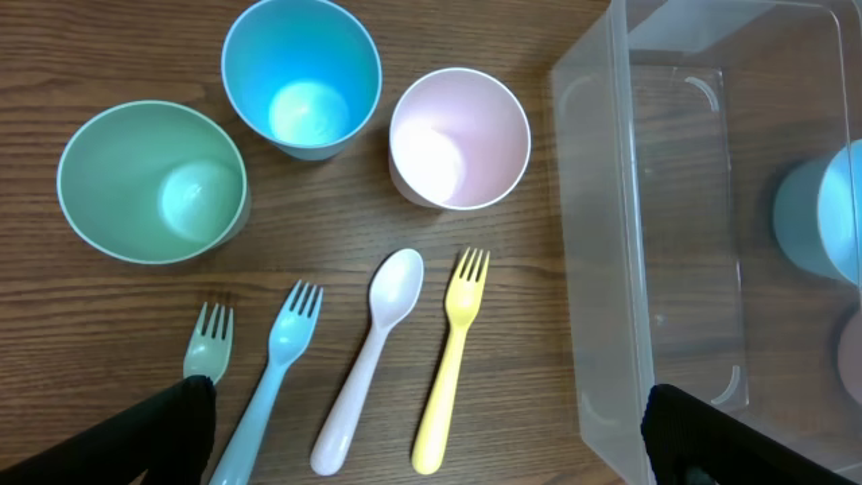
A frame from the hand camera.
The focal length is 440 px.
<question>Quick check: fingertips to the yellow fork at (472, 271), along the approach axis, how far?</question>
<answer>20.5 centimeters</answer>
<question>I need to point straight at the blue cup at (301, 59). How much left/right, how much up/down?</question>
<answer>left by 8.0 centimeters, up by 5.6 centimeters</answer>
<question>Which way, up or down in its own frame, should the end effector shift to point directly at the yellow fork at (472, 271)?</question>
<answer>down</answer>
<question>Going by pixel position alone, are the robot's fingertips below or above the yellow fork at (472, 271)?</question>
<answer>below</answer>
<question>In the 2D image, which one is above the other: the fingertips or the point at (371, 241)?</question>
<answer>the point at (371, 241)</answer>
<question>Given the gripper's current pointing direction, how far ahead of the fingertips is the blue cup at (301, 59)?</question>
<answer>21.8 centimeters</answer>
